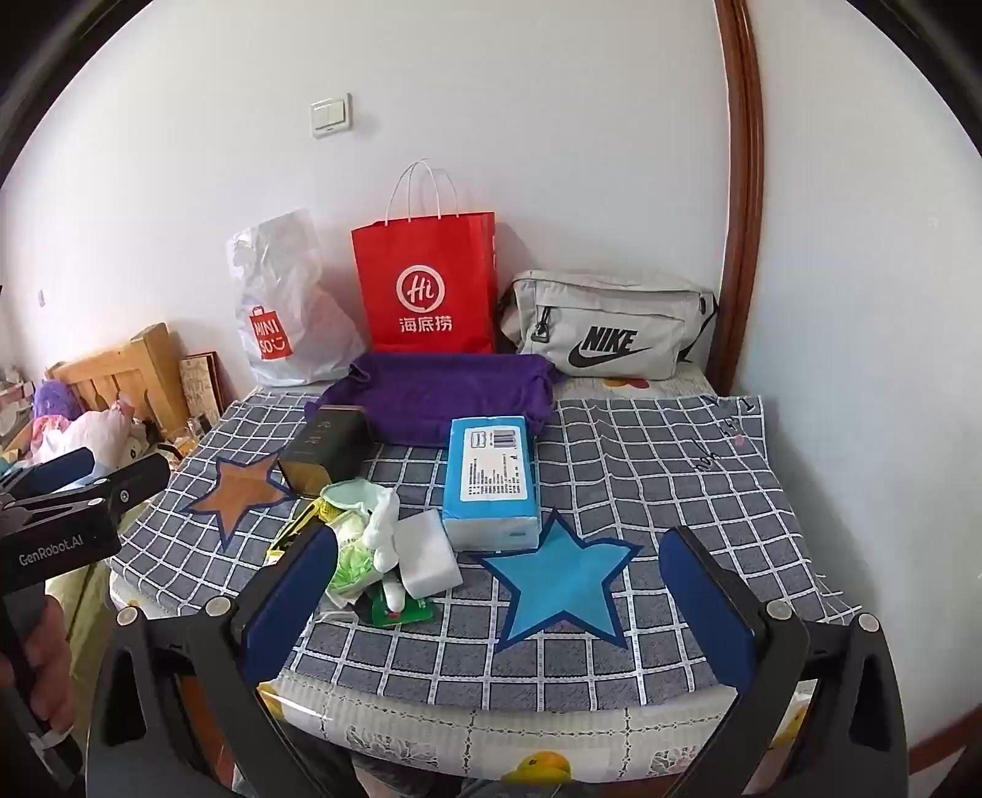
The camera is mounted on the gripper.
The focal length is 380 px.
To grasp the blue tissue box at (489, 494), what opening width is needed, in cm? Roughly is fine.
Probably around 9 cm.
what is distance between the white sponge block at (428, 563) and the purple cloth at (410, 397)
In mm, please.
338 mm
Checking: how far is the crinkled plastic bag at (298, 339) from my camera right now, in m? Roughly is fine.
Roughly 0.58 m from the viewpoint.
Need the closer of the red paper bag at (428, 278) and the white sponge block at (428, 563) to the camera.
Pretty sure it's the white sponge block.
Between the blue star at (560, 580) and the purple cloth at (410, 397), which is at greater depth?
The purple cloth, by depth.
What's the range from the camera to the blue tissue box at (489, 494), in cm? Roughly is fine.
36 cm or so.
